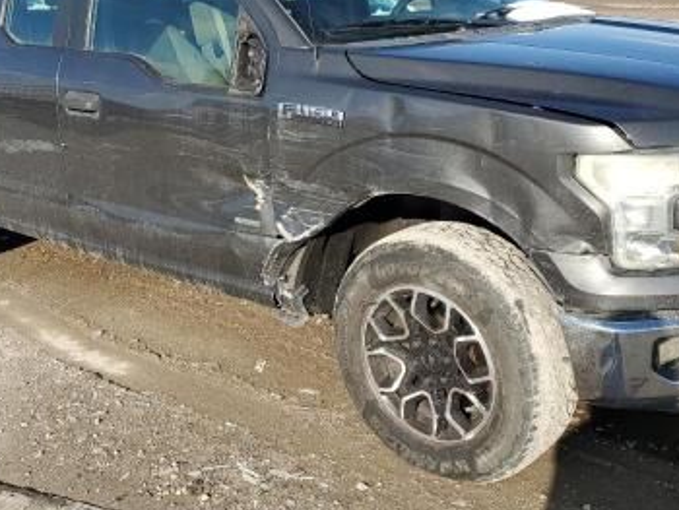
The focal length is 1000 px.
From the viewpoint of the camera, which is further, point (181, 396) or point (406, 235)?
point (181, 396)

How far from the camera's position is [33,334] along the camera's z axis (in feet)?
16.0

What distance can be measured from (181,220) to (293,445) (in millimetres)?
983

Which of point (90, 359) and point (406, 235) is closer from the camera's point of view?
point (406, 235)

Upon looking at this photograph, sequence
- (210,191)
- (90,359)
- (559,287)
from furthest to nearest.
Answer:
(90,359), (210,191), (559,287)

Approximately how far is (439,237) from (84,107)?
1.78m

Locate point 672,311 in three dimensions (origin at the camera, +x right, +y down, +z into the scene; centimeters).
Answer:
(96, 16, 294)

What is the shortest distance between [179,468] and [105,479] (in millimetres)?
256

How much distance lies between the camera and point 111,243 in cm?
433

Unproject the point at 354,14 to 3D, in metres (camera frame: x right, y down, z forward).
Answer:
(0.06, -0.92, 3.76)

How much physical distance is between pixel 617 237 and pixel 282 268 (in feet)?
4.32

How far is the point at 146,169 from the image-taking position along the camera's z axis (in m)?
4.01

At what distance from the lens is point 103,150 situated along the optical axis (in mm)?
4171

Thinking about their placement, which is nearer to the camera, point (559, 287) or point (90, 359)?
point (559, 287)

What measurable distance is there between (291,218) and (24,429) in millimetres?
1371

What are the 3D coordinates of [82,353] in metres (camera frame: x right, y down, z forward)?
(-1.19, 0.46, 4.63)

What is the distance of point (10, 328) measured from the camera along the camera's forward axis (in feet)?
16.3

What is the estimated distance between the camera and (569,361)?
10.2ft

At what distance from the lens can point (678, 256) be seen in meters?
2.90

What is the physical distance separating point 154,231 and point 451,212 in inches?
51.2

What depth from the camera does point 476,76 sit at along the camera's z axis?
3140 mm

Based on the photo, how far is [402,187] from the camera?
10.6 ft

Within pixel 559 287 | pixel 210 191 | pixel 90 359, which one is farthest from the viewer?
pixel 90 359
